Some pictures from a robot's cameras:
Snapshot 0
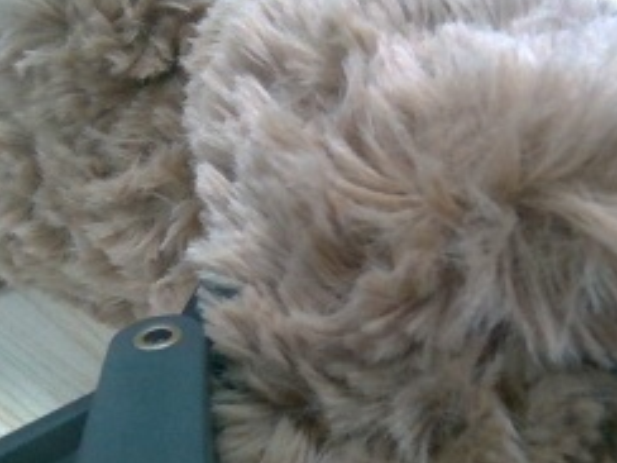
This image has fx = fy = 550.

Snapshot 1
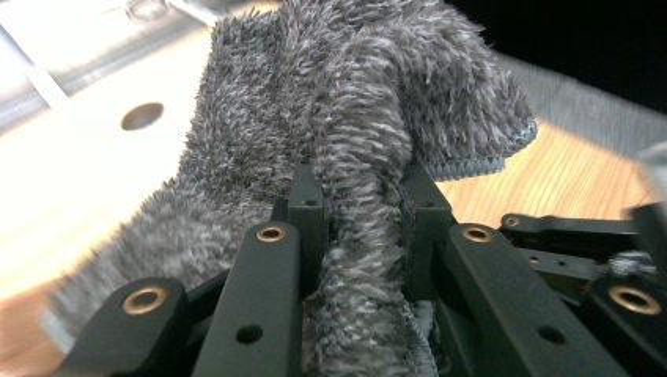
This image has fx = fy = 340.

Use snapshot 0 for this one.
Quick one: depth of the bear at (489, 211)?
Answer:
Approx. 6.3 centimeters
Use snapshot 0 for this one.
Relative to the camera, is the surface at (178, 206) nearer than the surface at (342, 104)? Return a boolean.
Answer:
False
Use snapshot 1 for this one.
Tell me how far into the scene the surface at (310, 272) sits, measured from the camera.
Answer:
Approx. 8.7 centimeters
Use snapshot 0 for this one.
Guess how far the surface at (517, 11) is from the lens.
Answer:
Approx. 7.5 centimeters
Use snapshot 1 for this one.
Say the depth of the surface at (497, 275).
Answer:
Approx. 6.3 centimeters
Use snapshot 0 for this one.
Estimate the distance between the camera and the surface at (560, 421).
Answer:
Approx. 6.2 centimeters
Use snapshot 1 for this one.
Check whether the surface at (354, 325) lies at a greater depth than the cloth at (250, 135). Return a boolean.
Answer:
False
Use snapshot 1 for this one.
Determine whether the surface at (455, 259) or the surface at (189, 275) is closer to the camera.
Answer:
The surface at (455, 259)
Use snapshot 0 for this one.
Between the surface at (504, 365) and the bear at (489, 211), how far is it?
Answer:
Approx. 1.8 centimeters
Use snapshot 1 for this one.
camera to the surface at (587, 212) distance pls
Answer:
Approx. 26.8 centimeters
